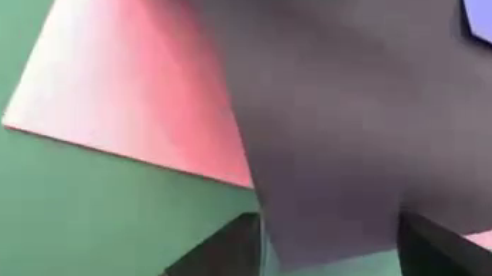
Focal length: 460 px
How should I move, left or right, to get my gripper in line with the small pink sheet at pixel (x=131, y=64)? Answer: left
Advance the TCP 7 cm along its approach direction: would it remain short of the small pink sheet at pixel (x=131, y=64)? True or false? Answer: False
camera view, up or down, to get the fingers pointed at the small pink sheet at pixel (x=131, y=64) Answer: up
